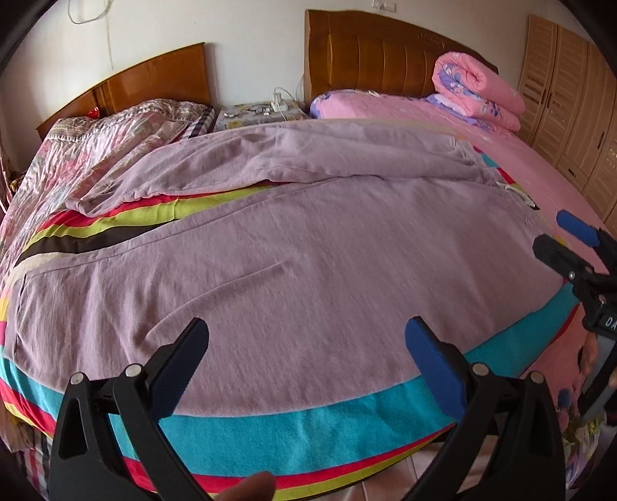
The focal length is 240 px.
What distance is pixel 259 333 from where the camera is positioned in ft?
0.62

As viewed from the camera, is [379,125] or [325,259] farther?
[379,125]

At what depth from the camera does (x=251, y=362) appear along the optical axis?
17.2 centimetres

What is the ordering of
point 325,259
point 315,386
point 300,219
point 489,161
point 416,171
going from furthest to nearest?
point 489,161
point 416,171
point 300,219
point 325,259
point 315,386

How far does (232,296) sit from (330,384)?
0.379 ft

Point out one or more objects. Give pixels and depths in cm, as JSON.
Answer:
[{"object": "lilac pants", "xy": [309, 278], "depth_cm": 22.3}, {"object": "striped blanket", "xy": [293, 432], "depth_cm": 13.9}]

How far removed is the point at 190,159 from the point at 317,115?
104.9 cm

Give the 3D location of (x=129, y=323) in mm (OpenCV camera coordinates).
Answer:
(-178, 70, 182)

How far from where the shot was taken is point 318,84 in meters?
1.18

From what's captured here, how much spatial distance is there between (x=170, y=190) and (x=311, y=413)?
0.34m

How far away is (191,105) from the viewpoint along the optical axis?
1.08 m

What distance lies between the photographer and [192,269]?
0.23 m

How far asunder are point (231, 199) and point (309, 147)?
0.496ft

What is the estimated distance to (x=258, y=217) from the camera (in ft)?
0.89

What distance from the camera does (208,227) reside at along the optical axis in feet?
0.87

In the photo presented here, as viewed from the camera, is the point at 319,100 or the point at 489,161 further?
the point at 319,100

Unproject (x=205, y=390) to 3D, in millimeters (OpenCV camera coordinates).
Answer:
(-81, 109, 154)

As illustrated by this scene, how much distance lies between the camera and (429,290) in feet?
0.69
